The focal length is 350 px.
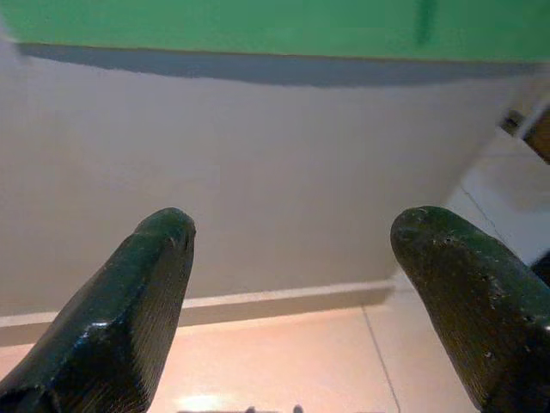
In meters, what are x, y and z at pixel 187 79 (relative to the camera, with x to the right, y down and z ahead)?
(-0.091, -0.127, 0.360)

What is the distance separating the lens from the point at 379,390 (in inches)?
30.00

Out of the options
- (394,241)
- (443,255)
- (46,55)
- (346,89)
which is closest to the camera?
(443,255)

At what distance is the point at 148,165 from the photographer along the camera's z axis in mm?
433

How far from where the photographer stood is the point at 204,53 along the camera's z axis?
34.1 centimetres

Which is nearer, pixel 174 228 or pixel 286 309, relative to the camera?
pixel 174 228

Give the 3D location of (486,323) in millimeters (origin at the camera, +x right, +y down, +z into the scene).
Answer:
(39, 23, 65)

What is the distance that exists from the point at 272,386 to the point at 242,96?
631 millimetres

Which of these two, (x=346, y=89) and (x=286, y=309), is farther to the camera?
(x=286, y=309)

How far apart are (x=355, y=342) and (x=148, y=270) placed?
83.9 cm

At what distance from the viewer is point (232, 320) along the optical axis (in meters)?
0.797

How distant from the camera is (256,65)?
358 mm

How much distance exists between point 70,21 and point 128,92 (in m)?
0.077

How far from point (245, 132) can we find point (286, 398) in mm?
597

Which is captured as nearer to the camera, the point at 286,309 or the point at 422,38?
the point at 422,38

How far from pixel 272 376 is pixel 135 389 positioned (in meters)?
0.779

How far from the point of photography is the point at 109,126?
1.270ft

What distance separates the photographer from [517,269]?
65 mm

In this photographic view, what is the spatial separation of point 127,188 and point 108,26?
0.206m

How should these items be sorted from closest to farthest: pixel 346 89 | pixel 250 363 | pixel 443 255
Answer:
pixel 443 255
pixel 346 89
pixel 250 363

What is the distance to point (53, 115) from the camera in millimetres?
369

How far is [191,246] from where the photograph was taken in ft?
0.321

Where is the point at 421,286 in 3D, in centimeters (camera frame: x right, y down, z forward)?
(3.7, 2.1, 8.9)
